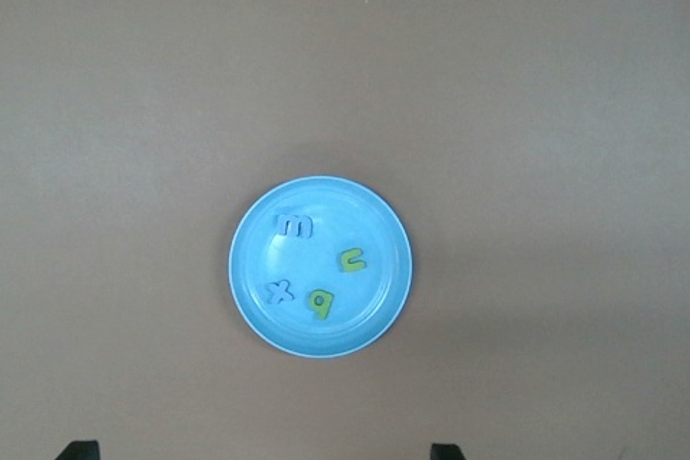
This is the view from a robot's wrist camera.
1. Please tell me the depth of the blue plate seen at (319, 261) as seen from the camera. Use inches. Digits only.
24.8
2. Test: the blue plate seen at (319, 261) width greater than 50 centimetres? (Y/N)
N
